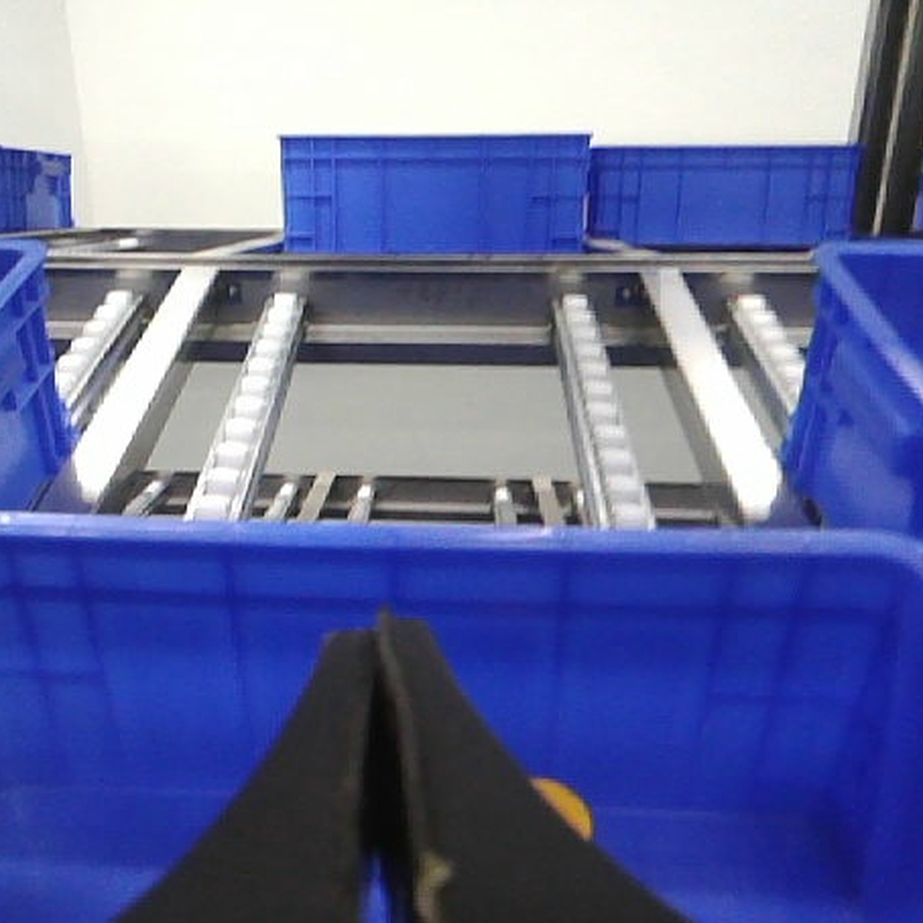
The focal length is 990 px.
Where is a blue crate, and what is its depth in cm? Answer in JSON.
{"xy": [360, 196], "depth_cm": 130.5}
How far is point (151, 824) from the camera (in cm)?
46.9
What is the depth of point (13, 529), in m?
0.411
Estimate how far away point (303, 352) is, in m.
1.005
